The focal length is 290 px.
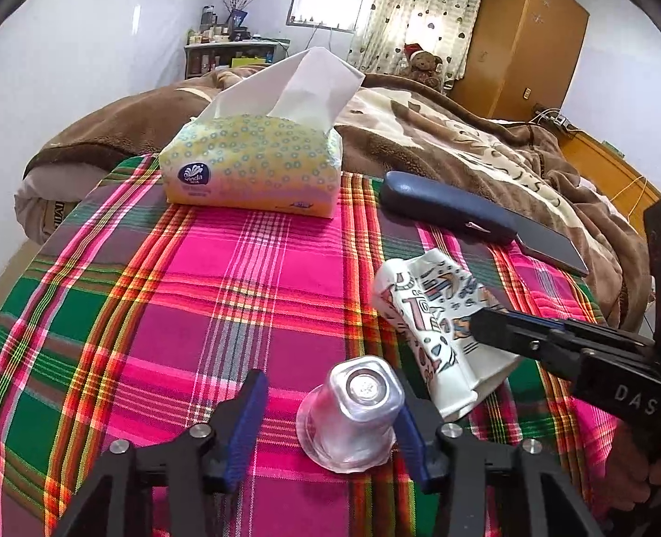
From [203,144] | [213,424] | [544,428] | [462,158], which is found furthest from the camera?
[462,158]

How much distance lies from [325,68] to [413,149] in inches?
12.71

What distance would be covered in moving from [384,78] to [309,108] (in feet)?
4.34

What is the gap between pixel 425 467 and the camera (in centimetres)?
6.1

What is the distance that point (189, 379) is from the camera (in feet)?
0.37

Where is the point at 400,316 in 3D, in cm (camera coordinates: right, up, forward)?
(3.5, -2.3, 13.6)

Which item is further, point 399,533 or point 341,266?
point 341,266

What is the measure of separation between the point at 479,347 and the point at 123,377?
17.8cm

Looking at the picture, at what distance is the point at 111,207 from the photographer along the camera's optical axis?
0.19 metres

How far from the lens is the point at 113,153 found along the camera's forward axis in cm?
31.2

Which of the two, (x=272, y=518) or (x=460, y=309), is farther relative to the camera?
(x=460, y=309)

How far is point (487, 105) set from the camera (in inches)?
60.04

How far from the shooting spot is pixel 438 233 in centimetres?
24.2

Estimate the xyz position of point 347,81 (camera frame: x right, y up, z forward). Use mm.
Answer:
(12, 138, 177)

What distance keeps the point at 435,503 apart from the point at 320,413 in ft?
0.24

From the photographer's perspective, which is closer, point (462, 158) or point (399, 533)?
point (399, 533)

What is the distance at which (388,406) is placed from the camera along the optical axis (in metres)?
0.09

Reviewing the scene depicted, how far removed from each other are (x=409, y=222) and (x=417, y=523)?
0.726 ft

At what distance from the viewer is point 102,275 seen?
14.1 cm

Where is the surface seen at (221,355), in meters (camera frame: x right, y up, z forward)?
(-0.052, -0.041, 0.125)

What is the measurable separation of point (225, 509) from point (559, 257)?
15.59 inches

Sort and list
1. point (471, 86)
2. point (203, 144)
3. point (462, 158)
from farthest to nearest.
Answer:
point (471, 86), point (462, 158), point (203, 144)

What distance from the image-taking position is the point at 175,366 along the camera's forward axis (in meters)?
0.12
